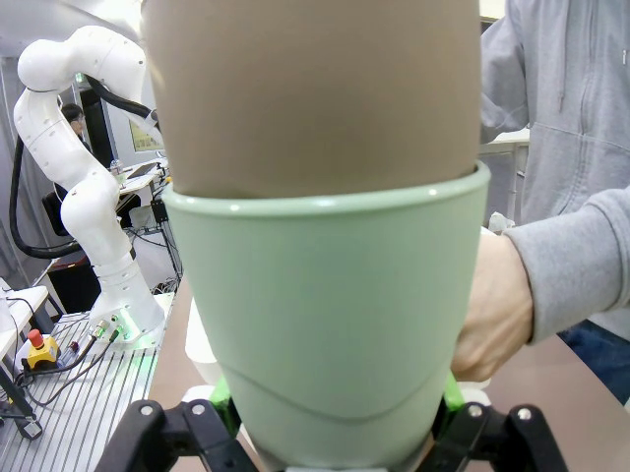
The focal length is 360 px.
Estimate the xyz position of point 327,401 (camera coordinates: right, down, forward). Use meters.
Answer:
(0.003, 0.032, 0.069)

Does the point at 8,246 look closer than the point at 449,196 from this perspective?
No

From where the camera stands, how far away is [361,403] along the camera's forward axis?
0.227ft

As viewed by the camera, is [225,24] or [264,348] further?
[264,348]

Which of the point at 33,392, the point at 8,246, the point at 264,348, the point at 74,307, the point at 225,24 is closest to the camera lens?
the point at 225,24

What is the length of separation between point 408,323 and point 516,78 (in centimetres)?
57.8

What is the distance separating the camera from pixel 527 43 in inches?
16.42

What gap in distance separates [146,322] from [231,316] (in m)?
0.852

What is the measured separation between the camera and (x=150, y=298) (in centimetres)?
82.2

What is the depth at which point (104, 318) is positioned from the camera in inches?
29.74

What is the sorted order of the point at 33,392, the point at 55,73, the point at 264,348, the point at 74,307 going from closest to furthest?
the point at 264,348, the point at 55,73, the point at 33,392, the point at 74,307

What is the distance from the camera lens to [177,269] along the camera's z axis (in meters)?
2.434

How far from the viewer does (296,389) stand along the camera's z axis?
6.8 centimetres

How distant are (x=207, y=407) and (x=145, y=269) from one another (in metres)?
2.617

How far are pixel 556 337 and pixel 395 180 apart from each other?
536 millimetres

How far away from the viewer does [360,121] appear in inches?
1.95

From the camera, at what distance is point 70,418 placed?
0.559 metres

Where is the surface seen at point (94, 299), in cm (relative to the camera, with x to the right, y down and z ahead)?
(-141.9, 33.9, 196.2)

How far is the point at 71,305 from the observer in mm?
1944

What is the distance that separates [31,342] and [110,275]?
0.999 feet

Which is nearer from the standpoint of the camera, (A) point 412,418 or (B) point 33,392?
(A) point 412,418

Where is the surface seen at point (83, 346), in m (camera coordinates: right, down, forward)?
(-0.602, 0.260, 0.760)
